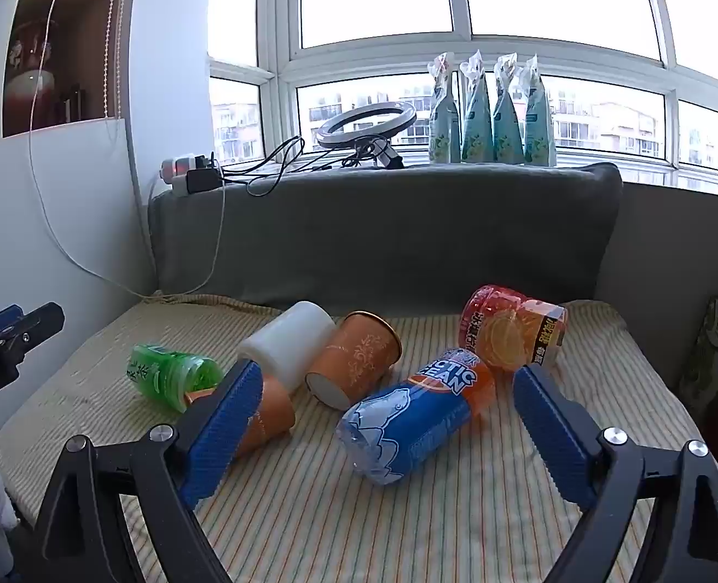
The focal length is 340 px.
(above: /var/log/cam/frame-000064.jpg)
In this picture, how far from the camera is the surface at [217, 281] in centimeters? About 58.2 cm from the camera.
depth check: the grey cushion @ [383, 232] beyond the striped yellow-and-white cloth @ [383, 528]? yes
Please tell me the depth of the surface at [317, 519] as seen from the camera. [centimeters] 20.4 cm from the camera.
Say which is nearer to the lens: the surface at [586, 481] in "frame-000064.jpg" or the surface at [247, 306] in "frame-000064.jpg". The surface at [586, 481] in "frame-000064.jpg", it seems.
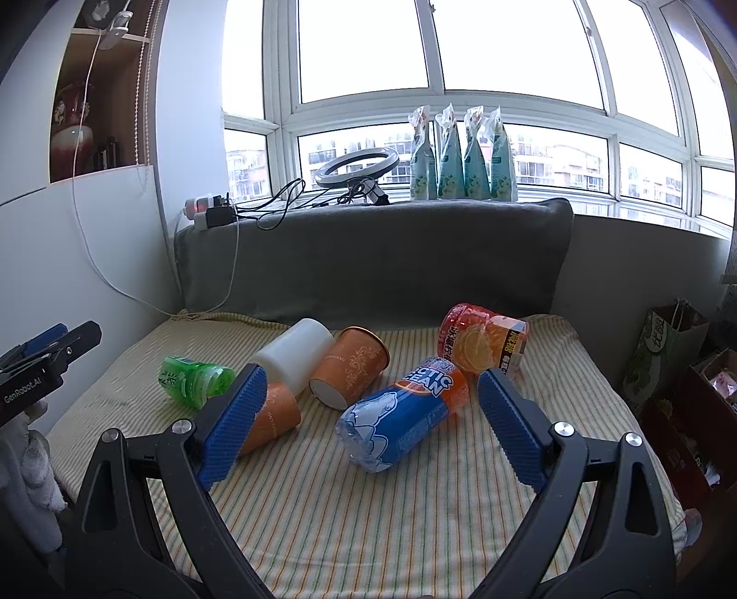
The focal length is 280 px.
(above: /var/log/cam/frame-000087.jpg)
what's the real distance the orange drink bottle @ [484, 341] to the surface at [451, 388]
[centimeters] approx 7.4 cm
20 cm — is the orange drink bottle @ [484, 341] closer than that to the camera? no
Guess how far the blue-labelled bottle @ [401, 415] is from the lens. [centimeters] That's 21.8 cm.
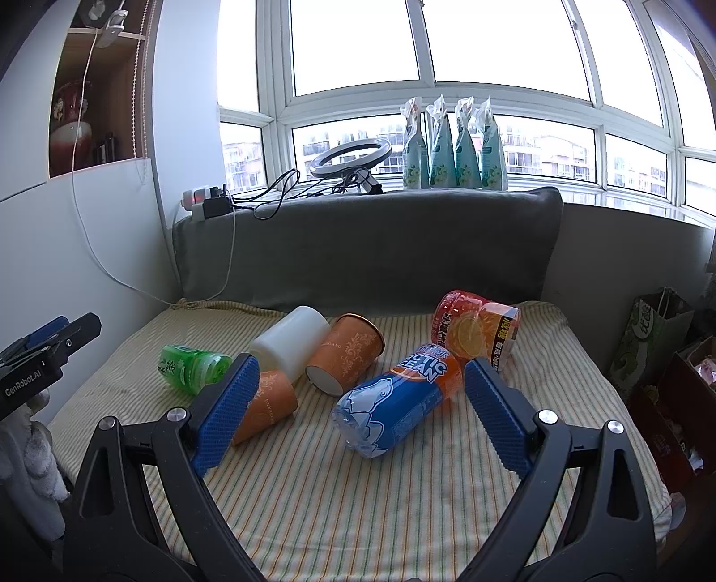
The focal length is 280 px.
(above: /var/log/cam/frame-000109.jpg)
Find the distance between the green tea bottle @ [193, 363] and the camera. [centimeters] Its depth is about 27.7 cm.
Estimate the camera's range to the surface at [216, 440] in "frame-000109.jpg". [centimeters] Close to 6.9 cm.
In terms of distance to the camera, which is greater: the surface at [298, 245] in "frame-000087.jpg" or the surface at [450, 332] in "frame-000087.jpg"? The surface at [298, 245] in "frame-000087.jpg".
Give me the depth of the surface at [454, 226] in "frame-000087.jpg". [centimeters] 44.4 cm.
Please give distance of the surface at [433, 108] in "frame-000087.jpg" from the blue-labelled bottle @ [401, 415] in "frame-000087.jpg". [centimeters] 118.9 cm or so.
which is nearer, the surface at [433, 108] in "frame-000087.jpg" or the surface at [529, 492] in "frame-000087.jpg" I'd say the surface at [529, 492] in "frame-000087.jpg".
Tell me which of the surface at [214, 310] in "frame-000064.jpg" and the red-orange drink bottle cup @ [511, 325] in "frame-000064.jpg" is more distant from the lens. The surface at [214, 310] in "frame-000064.jpg", it's more distant.
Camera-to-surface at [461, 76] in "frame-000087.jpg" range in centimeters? Around 92.9 cm.
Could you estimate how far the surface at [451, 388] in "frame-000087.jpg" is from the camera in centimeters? 24.9 cm or so.
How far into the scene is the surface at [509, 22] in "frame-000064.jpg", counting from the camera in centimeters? Its depth is about 83.9 cm.
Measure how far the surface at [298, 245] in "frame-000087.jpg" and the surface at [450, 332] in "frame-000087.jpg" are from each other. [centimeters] ~31.5 cm
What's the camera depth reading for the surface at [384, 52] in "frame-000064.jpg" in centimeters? About 98.2 cm from the camera.
